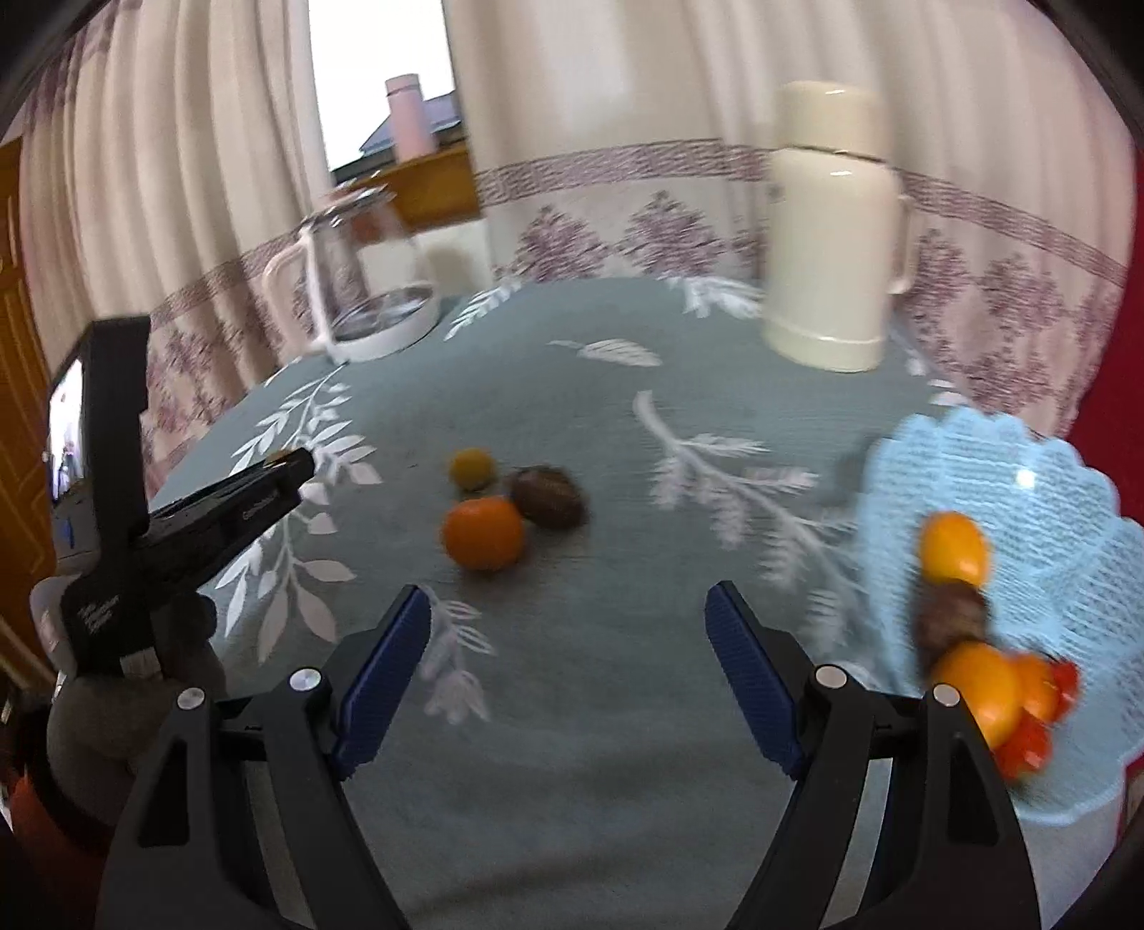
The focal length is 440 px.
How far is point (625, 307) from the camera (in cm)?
43.7
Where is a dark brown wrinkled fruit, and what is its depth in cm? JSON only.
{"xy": [542, 492], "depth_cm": 21.5}
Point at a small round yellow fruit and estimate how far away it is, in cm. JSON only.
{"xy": [470, 469], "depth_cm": 25.5}
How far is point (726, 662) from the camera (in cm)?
9.5
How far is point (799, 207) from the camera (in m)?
0.259
